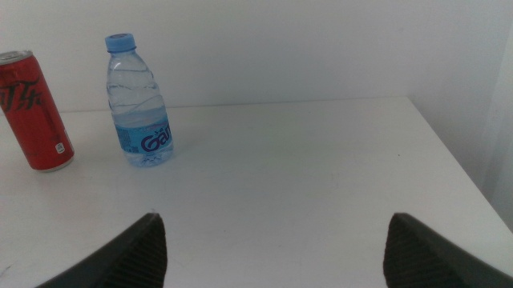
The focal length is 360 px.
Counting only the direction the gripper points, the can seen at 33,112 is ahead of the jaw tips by 32.8 centimetres.
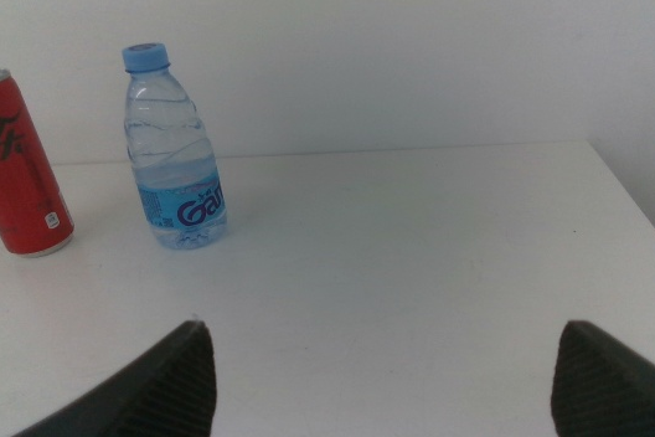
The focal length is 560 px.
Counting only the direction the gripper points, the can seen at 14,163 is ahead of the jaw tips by 33.0 centimetres.
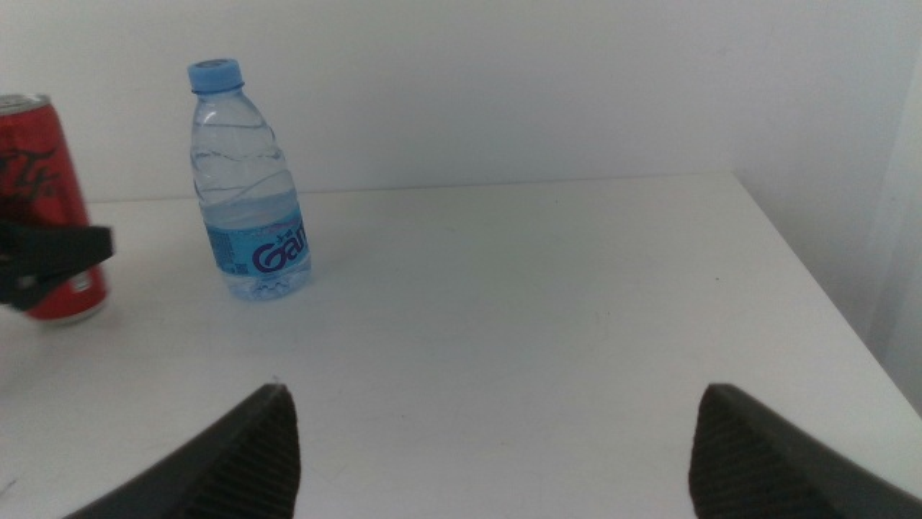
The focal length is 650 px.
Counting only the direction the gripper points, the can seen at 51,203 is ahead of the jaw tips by 31.1 centimetres.
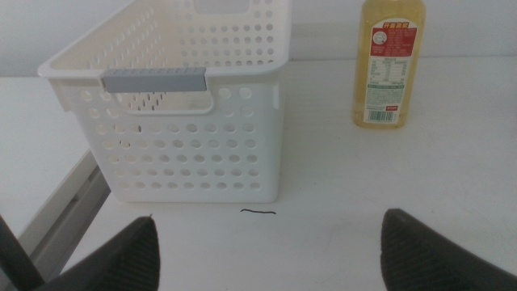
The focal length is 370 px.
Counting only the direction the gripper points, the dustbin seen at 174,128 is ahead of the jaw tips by 17.1 centimetres.
